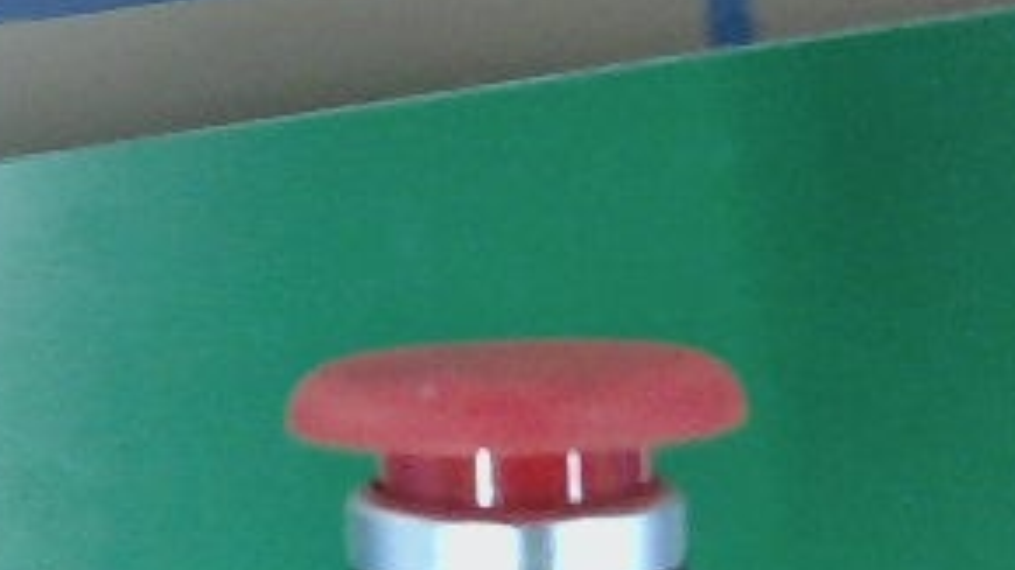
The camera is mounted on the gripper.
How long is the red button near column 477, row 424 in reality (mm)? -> 40 mm
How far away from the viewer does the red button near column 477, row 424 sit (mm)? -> 138 mm
